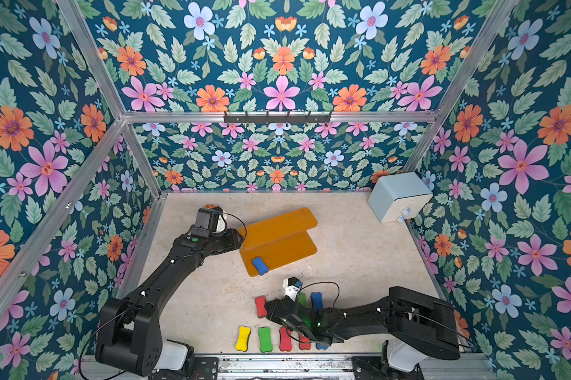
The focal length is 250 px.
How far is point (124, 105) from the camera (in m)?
0.93
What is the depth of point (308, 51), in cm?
79.3
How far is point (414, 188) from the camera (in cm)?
103.6
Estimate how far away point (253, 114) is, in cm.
96.4
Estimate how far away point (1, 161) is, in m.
0.55
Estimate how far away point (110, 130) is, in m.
0.89
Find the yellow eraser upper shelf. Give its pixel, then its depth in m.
(244, 332), 0.812 m
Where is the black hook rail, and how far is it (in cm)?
(246, 118), 93.6 cm
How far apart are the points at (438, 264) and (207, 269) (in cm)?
90.6
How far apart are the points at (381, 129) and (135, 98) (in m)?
0.95
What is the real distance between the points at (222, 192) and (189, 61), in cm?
59.2
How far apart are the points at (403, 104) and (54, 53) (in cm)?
111.3
